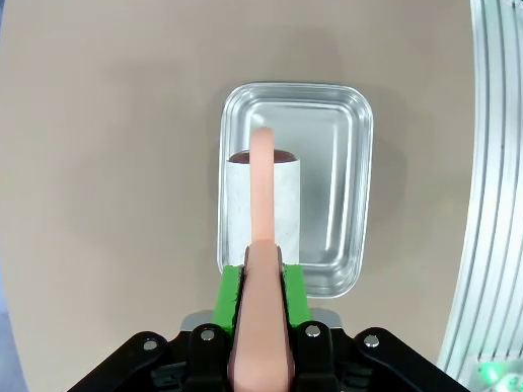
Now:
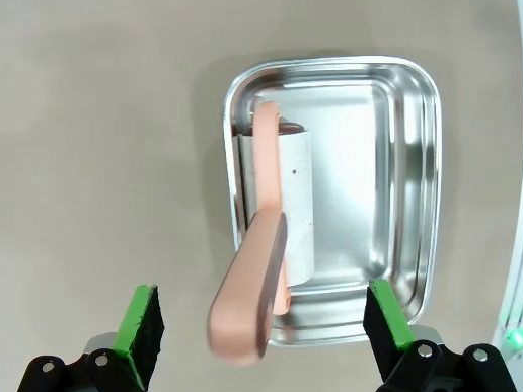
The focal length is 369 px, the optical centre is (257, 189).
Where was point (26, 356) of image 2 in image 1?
[48, 296]
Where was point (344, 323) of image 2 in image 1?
hidden
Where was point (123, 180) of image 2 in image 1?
[152, 162]
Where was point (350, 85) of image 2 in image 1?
[321, 108]
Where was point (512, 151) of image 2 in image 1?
[459, 176]
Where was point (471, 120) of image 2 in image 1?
[421, 146]
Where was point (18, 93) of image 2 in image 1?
[87, 90]
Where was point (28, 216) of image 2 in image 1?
[78, 180]
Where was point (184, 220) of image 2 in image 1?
[191, 197]
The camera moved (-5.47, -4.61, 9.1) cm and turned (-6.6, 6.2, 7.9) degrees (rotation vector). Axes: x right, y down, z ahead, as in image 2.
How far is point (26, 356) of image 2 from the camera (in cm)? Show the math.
In image 1: (48, 296)
Lens distortion: too large to triangulate
Estimated depth ≈ 31.8 cm
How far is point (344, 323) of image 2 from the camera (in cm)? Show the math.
In image 1: hidden, so can't triangulate
Estimated depth ≈ 25.4 cm
